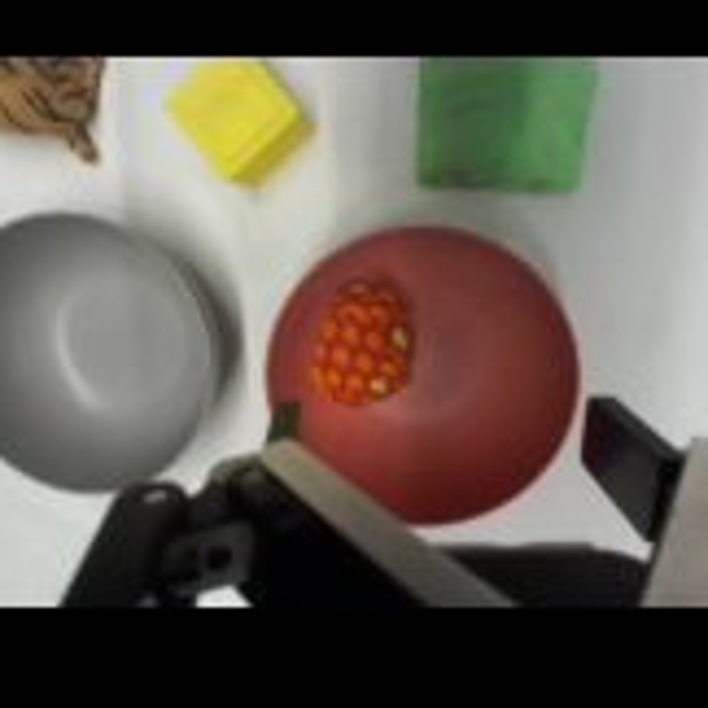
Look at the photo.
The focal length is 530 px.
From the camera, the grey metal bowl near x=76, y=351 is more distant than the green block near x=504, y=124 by 10.1 cm.
